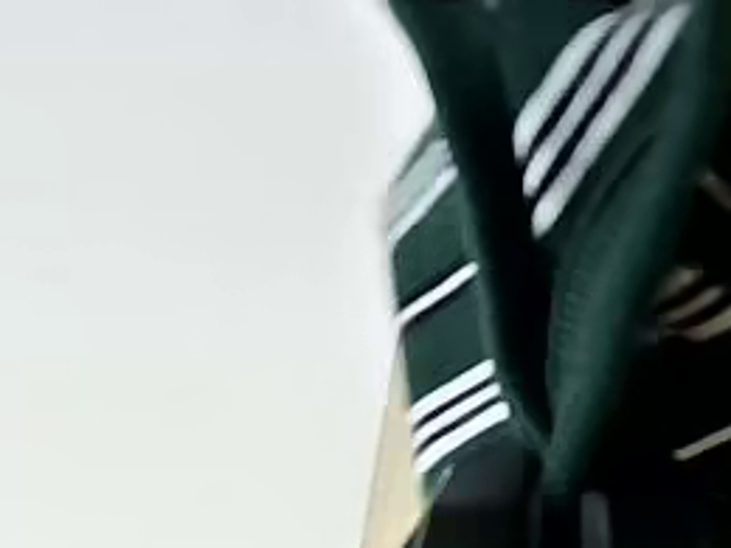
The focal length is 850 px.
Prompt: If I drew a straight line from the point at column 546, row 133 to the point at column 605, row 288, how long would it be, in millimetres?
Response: They're about 23 mm apart.

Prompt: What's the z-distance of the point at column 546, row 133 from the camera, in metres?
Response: About 0.098 m.

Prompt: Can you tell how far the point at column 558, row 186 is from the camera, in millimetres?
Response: Estimated at 95 mm.

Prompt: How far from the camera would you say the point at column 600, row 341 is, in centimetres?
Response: Close to 8.1 cm.

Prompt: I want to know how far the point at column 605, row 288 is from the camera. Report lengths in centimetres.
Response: 8.3 cm or so.

